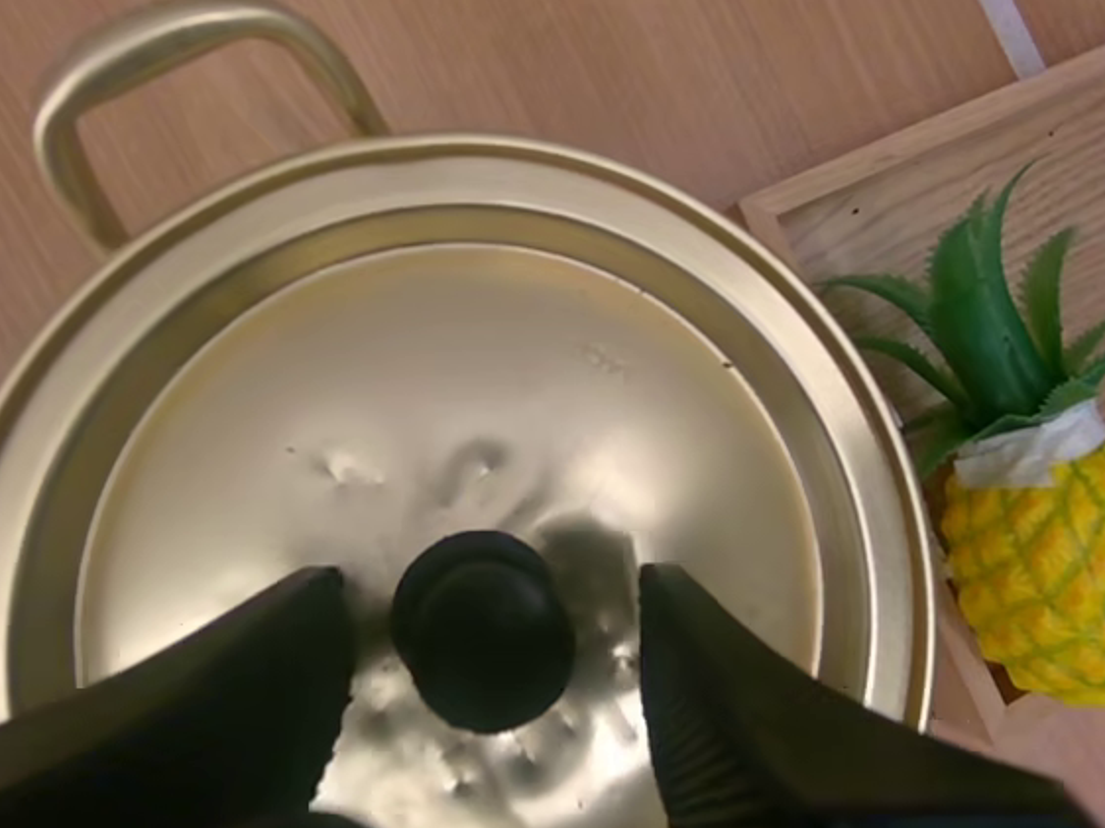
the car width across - Not in this picture
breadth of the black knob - 2.4cm
